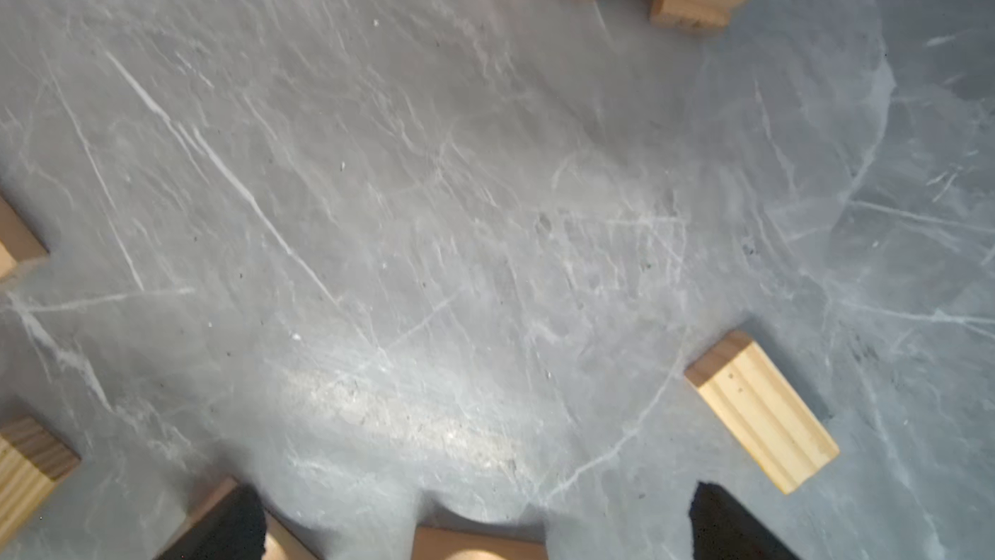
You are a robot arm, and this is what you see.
The estimated width of the small wood block at pixel [734, 376] is 29 mm.
The small grooved slab at pixel [22, 464] has a depth from the camera of 192 mm.
Taking depth into account, the small grooved slab at pixel [22, 464] and the small wood block at pixel [734, 376] are 287 mm apart.
At its longest, the small wood block at pixel [734, 376] measures roughly 63 mm.
